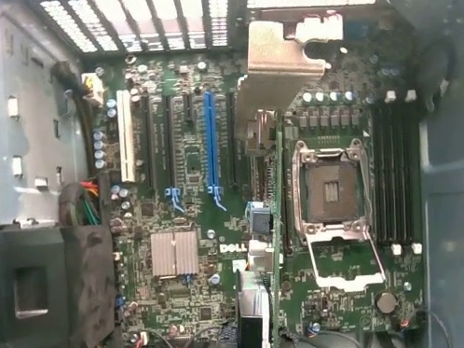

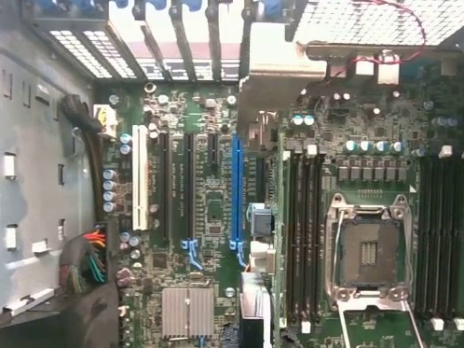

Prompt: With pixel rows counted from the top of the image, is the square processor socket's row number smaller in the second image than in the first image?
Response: No

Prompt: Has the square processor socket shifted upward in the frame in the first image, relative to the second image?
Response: Yes

